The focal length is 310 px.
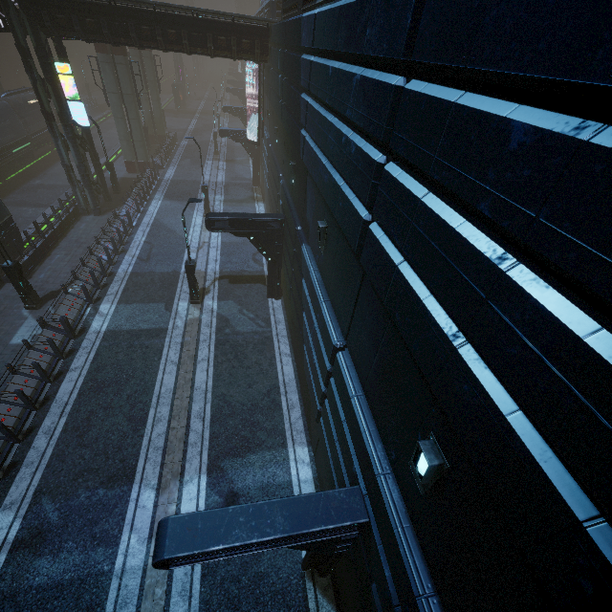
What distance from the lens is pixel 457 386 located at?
10.0 ft

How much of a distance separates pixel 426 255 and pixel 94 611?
1126cm

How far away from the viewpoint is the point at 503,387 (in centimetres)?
262

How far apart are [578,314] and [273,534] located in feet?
17.6

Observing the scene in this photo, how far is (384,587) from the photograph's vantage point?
16.1 ft

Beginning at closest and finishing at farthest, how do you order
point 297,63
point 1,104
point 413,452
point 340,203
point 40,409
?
point 413,452, point 340,203, point 297,63, point 40,409, point 1,104

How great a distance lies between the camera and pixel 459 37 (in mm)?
2857

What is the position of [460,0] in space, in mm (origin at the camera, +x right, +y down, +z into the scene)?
(1428, -2826, 2830)

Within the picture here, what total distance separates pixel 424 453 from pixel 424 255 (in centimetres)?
237

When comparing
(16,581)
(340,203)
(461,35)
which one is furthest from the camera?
(16,581)

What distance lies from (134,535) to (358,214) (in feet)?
34.9

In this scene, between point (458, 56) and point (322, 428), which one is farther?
point (322, 428)

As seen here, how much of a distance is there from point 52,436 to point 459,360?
13.4m

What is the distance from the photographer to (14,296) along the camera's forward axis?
15531mm

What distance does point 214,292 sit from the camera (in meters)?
17.5

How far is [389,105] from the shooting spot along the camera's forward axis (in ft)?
13.8

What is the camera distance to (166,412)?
38.4 ft

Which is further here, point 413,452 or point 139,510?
point 139,510

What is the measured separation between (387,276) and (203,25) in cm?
2048

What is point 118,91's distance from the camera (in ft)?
84.7

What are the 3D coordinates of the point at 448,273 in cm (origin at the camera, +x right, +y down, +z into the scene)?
(146, -33, 314)

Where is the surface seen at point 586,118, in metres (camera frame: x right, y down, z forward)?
(1.87, -1.25, 2.04)

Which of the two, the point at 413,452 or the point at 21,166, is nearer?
the point at 413,452
